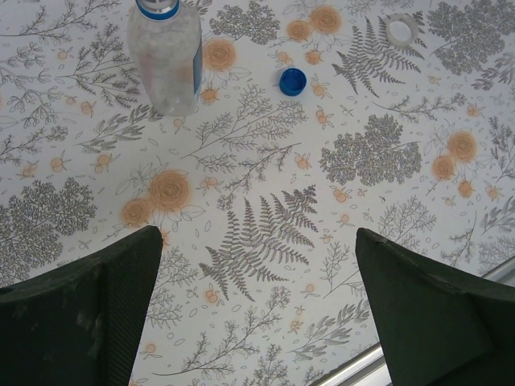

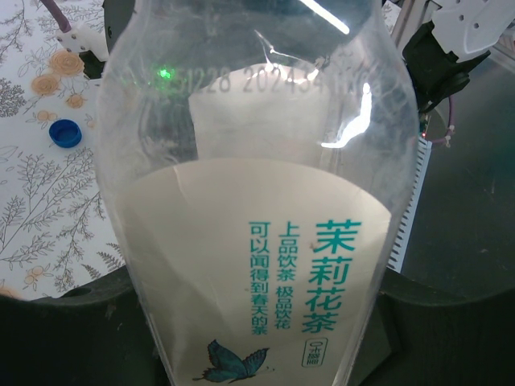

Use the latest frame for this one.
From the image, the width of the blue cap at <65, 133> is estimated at 3.3 cm.
